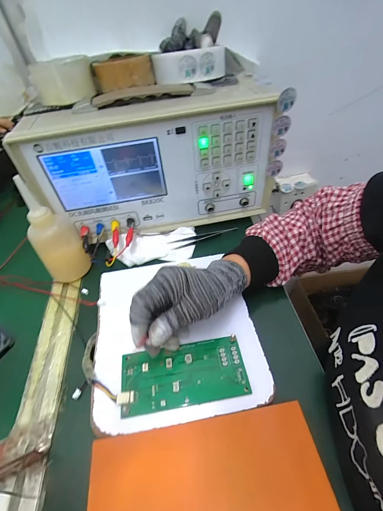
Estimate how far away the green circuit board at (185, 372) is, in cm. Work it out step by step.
Opposite edges: (121, 388), (245, 365)
Real size ≈ 13.8 cm
Size in the image = √((245 − 121)² + (388 − 365)²) = 126 px
Focal length ≈ 260 px
Distance from the camera = focal length × real size / size in the image = 260 × 13.8 / 126 = 28.5 cm
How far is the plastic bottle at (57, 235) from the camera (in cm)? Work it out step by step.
Opposite edges: (14, 175), (80, 278)
Real size ≈ 16.9 cm
Size in the image = √((80 − 14)² + (278 − 175)²) = 122 px
Distance from the camera = focal length × real size / size in the image = 260 × 16.9 / 122 = 36.0 cm
